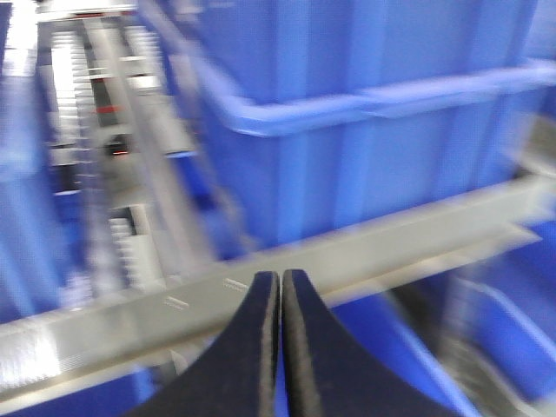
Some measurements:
Does the gap between the lens and the spot at pixel [307, 101] exceed 20 centimetres? Reply YES or NO. YES
Find a gray shelf rail. Give the pixel, then the depth in centimeters. [365, 248], 50.4 centimetres
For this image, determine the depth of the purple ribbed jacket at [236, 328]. Not in the image
